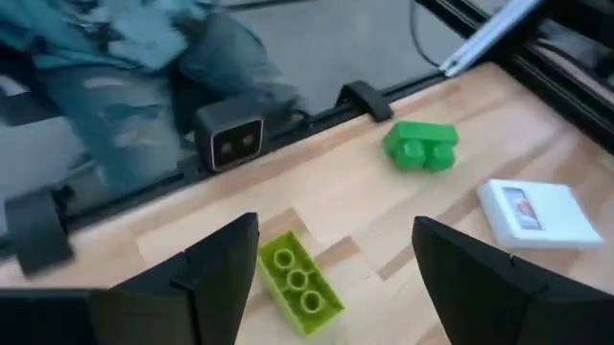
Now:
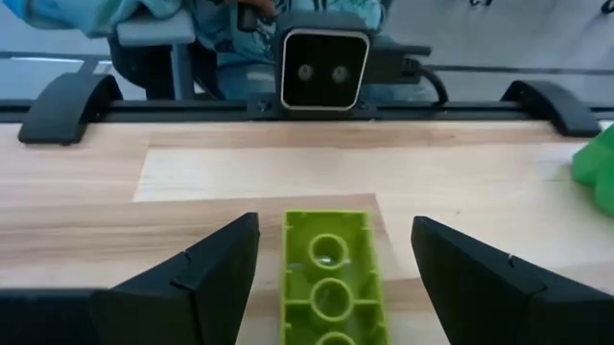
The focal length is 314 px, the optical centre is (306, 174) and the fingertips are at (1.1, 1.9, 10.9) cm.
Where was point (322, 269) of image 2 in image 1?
[285, 269]
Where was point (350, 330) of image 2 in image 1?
[312, 290]
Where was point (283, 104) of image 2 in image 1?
[214, 169]
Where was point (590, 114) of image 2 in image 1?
[384, 99]
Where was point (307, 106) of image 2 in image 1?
[229, 163]
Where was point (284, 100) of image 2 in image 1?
[215, 166]
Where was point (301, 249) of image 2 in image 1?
[275, 263]
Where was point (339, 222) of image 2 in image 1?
[282, 241]
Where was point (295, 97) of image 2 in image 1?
[221, 160]
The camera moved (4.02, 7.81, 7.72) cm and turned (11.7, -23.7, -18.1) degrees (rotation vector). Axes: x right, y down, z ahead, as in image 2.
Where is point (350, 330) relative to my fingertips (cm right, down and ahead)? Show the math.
Match in image 1: (312, 290)
Lens distortion: small
Without the rotation = (312, 290) rotated by (-11.7, 23.7, 18.1) degrees = (400, 401)
Disparity in y = 401 − 330 = 71 px
Pixels from centre = 401 − 174 = 227 px
Depth = (focal length × move down − pixels from centre × move ahead) ÷ disparity = (314 × 7.81 − 227 × 7.72) ÷ 71 = (2452.34 − 1752.44) ÷ 71 = 699.9 ÷ 71 = 9.9 cm
Right of the camera = (x − centre x) × depth ÷ focal length = (350 − 306) × 9.9 ÷ 314 = 1.4 cm
Down from the camera = (y − centre y) × depth ÷ focal length = (330 − 174) × 9.9 ÷ 314 = 4.9 cm
From the fingertips = (right, down, depth) − fingertips = (1.4, 4.9, 9.9) − (1.1, 1.9, 10.9) = (0.3, 3.0, -1.0) cm
Between the fingers? no
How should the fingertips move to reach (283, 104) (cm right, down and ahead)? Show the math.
Match in image 1: (214, 169)
Lens distortion: small
Without the rotation = (214, 169) rotated by (-11.7, 23.7, 18.1) degrees = (340, 225)
Disparity in y = 225 − 104 = 121 px
Pixels from centre = 225 − 174 = 51 px
Depth = (focal length × move down − pixels from centre × move ahead) ÷ disparity = (314 × 7.81 − 51 × 7.72) ÷ 121 = (2452.34 − 393.72) ÷ 121 = 2058.62 ÷ 121 = 17.0 cm
Right of the camera = (x − centre x) × depth ÷ focal length = (283 − 306) × 17.0 ÷ 314 = -1.2 cm
Down from the camera = (y − centre y) × depth ÷ focal length = (104 − 174) × 17.0 ÷ 314 = -3.8 cm
From the fingertips = (right, down, depth) − fingertips = (-1.2, -3.8, 17.0) − (1.1, 1.9, 10.9) = (-2.3, -5.7, 6.1) cm
Between the fingers? no
